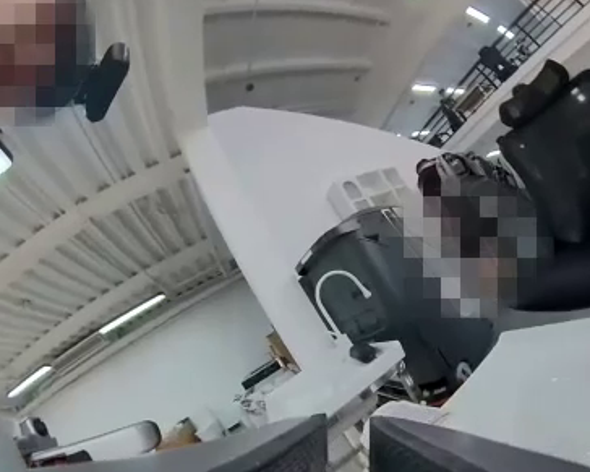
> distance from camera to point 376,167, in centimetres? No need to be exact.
333 cm.
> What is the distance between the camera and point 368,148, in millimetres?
Estimated at 3483 mm.
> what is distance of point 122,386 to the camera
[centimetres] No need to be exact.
376 cm.
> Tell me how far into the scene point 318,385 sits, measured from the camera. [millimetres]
Looks like 855 mm.
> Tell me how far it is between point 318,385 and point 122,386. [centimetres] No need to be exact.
approx 502 cm
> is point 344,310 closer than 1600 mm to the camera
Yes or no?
Yes
